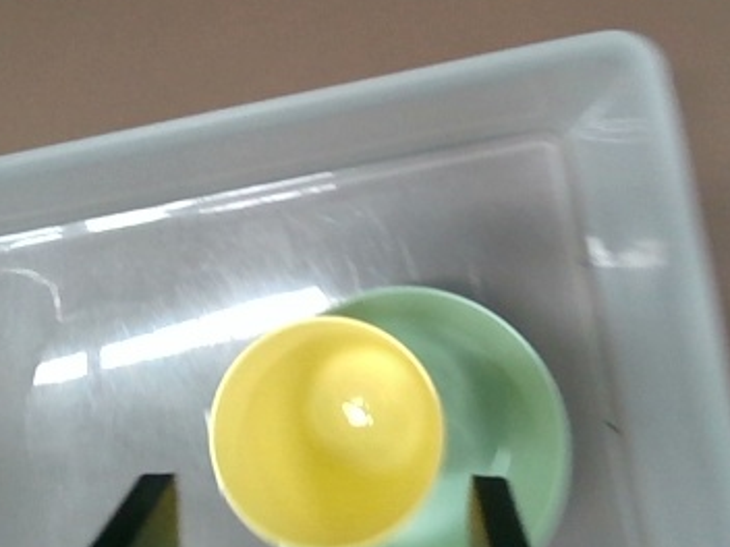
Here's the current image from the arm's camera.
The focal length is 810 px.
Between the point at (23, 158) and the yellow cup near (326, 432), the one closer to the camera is the point at (23, 158).
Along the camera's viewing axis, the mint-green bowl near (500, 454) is 340 millimeters out.
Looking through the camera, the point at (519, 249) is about 345 millimeters away.
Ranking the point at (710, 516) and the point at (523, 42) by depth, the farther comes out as the point at (523, 42).
